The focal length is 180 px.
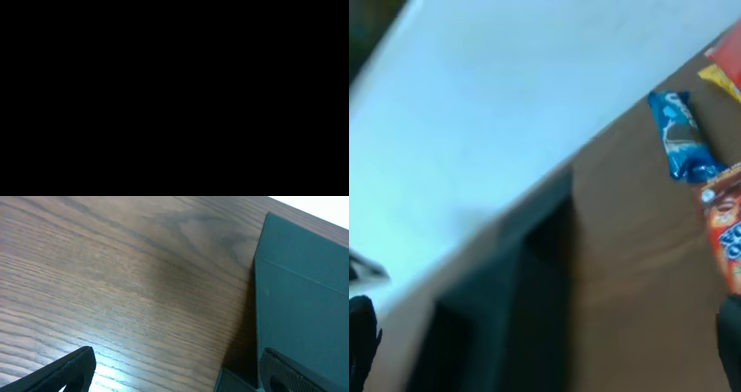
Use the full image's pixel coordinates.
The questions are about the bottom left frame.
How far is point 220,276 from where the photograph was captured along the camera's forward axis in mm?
251

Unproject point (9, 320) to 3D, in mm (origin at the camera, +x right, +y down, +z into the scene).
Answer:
(-195, 31, 205)

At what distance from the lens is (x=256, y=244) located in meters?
0.266

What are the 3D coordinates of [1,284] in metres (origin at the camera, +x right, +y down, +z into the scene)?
(-0.207, -0.012, 0.208)

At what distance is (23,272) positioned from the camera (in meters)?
0.212

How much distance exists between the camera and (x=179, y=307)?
238 mm

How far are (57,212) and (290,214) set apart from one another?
342 mm

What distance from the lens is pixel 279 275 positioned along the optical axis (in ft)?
0.867

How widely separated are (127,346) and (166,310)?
6.6 cm

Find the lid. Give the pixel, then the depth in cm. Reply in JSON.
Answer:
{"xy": [305, 289], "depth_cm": 26.9}

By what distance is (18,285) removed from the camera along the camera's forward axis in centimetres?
21.0

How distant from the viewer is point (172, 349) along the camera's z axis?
0.758 ft

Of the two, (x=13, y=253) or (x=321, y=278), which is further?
(x=321, y=278)

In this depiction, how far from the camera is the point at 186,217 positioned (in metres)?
0.252

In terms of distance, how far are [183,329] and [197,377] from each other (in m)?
0.065

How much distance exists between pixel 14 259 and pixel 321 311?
424 mm

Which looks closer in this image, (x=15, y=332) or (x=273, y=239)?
(x=15, y=332)
